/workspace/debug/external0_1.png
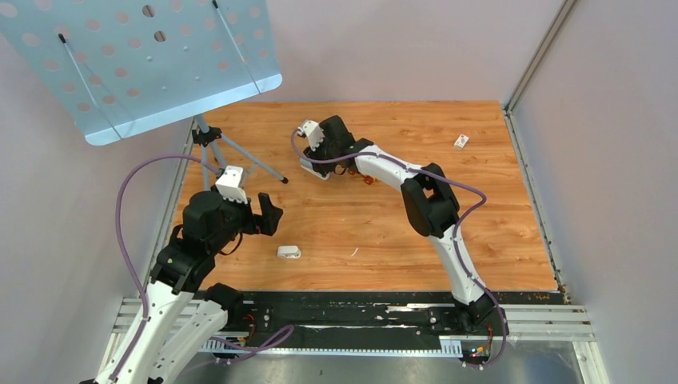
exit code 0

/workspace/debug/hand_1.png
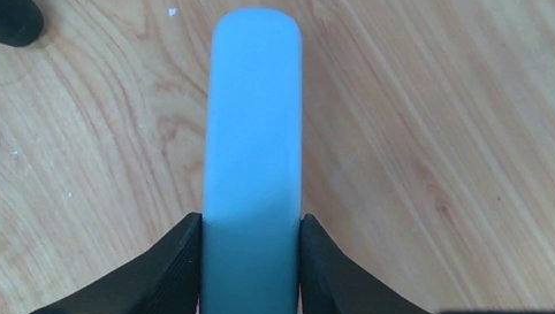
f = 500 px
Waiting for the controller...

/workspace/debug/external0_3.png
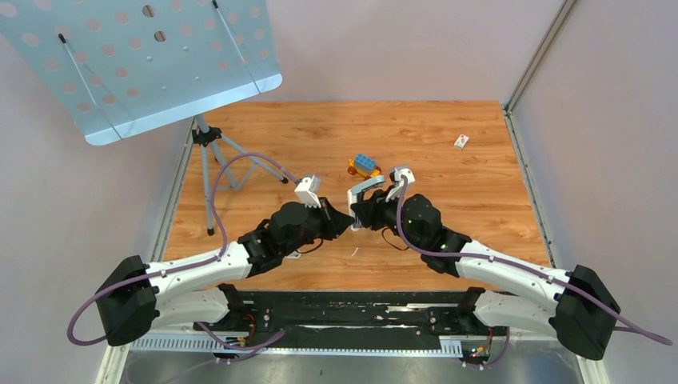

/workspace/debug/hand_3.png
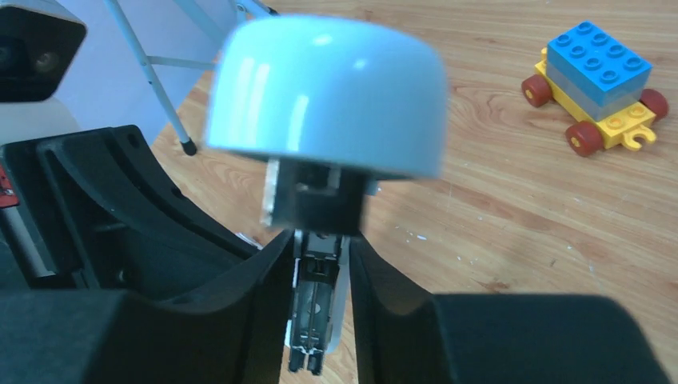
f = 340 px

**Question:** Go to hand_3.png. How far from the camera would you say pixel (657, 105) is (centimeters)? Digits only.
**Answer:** 25.5

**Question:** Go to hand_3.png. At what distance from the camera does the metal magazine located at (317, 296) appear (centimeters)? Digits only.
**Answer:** 13.6

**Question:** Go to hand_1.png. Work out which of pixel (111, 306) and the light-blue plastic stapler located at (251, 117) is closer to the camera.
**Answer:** pixel (111, 306)

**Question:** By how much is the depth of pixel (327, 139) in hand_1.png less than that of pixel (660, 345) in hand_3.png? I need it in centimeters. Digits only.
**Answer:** 3.2

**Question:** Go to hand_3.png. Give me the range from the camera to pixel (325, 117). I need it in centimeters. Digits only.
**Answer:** 9.8

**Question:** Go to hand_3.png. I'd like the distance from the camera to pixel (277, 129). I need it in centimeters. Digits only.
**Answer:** 9.8

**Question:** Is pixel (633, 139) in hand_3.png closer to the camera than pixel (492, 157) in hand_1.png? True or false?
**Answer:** False.

